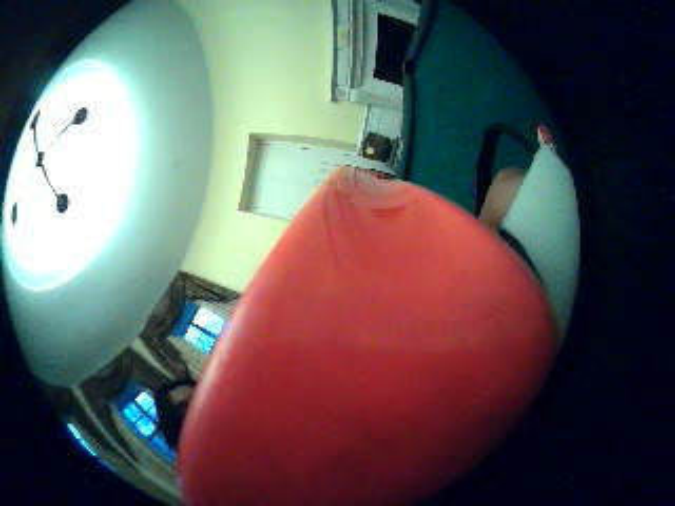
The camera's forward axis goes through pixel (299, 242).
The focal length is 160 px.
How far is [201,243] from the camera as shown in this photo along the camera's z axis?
10.019 feet

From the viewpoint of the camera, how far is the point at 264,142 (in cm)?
295.5

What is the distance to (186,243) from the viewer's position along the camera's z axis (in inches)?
122.39

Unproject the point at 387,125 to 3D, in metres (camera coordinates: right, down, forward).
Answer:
(1.304, -1.743, 1.903)

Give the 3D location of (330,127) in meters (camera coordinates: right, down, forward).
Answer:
(0.491, -1.836, 2.245)

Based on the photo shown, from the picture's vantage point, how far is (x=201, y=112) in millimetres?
2386

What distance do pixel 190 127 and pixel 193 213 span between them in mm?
1811

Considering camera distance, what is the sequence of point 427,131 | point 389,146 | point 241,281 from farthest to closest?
point 241,281, point 389,146, point 427,131

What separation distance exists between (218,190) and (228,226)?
0.844 metres

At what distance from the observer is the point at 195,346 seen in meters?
2.076

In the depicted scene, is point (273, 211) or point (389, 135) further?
point (273, 211)

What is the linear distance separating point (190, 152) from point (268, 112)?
5.700 feet

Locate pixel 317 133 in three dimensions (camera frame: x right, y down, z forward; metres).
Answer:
(0.295, -1.764, 2.339)

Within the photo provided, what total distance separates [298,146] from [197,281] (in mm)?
3123

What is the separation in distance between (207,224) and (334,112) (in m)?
3.166

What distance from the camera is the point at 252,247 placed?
286.3cm

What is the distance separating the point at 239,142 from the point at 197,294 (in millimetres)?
2915

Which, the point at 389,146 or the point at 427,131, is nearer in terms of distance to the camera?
the point at 427,131

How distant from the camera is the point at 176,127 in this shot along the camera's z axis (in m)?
2.152

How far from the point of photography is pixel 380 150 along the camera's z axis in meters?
2.015

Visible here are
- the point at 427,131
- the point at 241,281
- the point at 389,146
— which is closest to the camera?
the point at 427,131

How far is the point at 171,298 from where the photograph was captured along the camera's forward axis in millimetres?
2430
